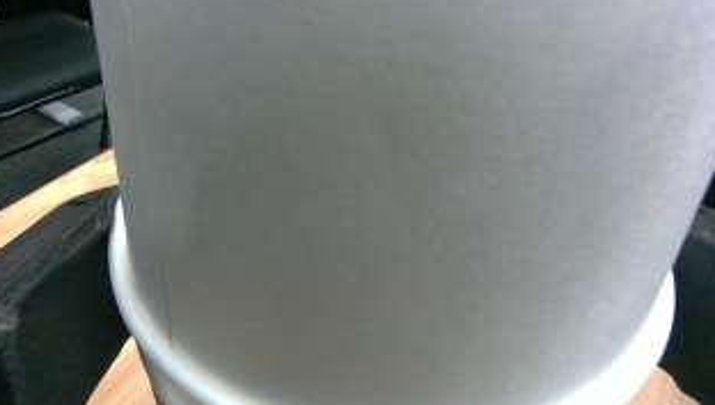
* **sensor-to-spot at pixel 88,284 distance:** 7.2 centimetres
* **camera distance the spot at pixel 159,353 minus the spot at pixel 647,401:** -26.8 centimetres
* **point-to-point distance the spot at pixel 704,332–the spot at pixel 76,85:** 109.5 centimetres
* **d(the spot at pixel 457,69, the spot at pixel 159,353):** 4.8 centimetres
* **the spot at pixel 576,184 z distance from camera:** 4.4 centimetres
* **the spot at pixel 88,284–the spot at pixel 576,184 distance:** 6.7 centimetres
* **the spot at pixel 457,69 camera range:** 3.7 centimetres
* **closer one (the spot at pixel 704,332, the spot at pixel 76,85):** the spot at pixel 704,332
